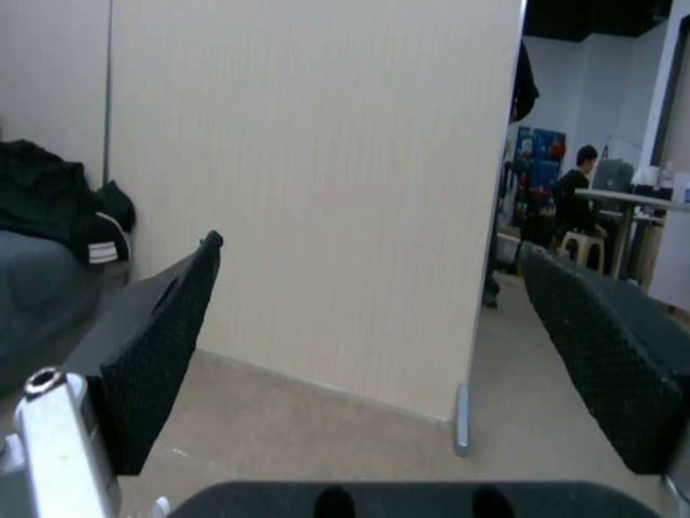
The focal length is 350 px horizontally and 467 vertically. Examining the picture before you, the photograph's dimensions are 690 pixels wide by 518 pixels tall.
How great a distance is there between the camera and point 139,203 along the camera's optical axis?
3.971 feet

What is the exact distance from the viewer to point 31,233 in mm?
971

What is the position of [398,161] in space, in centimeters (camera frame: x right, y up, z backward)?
(15.5, 22.4, -105.3)

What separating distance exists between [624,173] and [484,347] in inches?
67.03

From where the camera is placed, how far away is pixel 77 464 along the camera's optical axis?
0.058 meters

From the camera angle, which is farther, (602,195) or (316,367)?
(602,195)

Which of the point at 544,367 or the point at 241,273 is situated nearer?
the point at 241,273

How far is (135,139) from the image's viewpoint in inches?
46.78

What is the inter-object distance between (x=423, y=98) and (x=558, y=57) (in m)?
5.249

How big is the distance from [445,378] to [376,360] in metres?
0.216

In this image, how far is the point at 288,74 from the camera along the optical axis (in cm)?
108.2

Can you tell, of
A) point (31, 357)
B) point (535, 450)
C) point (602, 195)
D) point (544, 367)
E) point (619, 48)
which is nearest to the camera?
point (31, 357)

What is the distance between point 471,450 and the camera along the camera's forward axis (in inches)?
39.50

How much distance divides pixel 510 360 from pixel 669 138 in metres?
4.548

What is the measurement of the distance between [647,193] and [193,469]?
2959mm

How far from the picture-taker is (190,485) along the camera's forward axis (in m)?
0.742

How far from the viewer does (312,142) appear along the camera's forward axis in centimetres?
109.1

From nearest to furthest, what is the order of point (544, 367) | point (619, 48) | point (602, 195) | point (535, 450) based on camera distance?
1. point (535, 450)
2. point (544, 367)
3. point (602, 195)
4. point (619, 48)

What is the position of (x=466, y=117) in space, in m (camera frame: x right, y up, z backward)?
(0.344, 0.310, -1.007)

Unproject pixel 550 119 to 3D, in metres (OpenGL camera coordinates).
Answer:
(2.847, 1.486, -4.881)

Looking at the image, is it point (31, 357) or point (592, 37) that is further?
point (592, 37)

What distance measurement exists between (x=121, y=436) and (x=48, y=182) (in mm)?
1396

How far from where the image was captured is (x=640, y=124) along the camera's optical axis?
5083 millimetres
